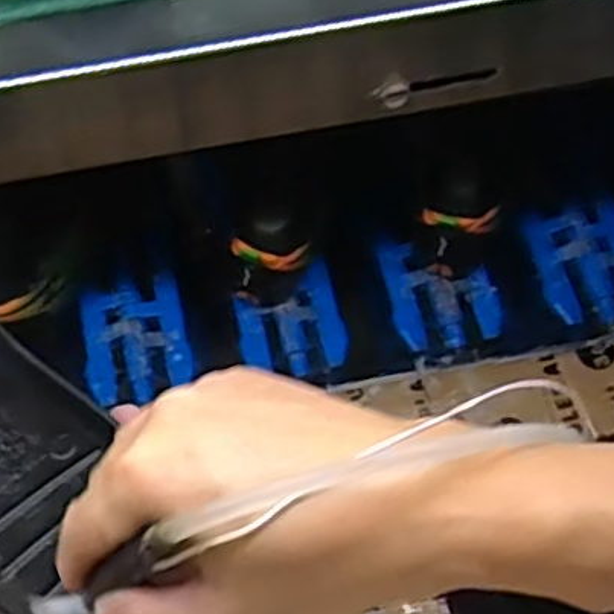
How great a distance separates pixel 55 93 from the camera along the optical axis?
0.86 meters

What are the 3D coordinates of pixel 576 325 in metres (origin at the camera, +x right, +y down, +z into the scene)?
(0.251, 0.020, 0.906)

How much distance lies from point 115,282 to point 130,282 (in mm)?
15

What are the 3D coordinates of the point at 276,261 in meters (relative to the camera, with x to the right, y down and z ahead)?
(-0.027, -0.037, 0.783)

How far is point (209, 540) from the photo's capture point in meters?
0.27

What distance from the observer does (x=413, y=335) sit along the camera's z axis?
34.92 inches

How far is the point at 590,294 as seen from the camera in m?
0.92

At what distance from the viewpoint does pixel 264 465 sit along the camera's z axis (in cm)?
27.1

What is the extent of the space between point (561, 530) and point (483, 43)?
31.53 inches

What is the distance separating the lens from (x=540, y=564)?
272 millimetres

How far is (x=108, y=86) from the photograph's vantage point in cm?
86.7

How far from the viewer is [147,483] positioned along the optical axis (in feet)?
0.88

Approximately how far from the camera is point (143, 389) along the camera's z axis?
2.722 ft

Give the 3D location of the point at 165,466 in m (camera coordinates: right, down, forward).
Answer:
(-0.043, 0.048, 0.270)
